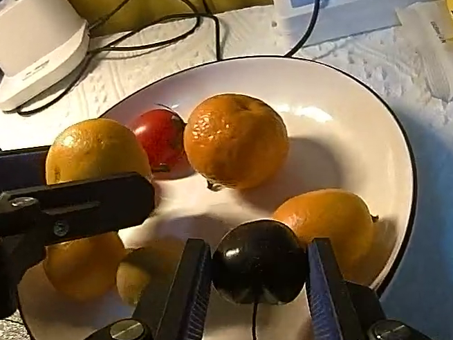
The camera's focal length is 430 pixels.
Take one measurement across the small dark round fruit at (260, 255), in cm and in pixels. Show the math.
Physical size ≈ 2.4 cm
Edges: (259, 302), (261, 219)
Size in the image = √((261 - 259)² + (302 - 219)²) = 83 px
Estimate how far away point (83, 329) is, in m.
0.150
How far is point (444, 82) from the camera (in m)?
0.195
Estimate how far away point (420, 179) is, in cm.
17.4
